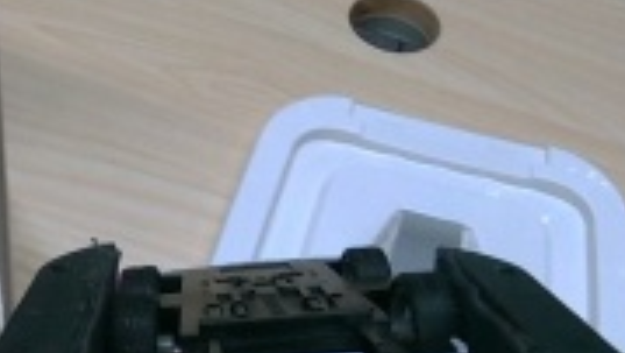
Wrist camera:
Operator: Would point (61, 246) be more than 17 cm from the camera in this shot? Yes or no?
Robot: Yes.
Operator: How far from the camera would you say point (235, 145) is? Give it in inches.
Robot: About 14.1 in.
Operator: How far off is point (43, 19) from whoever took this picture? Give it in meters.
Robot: About 0.395 m.
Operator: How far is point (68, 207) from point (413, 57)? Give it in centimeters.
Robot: About 19.7 cm.
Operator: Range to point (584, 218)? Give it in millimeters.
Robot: About 353 mm.
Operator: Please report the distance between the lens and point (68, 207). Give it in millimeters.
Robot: About 323 mm.
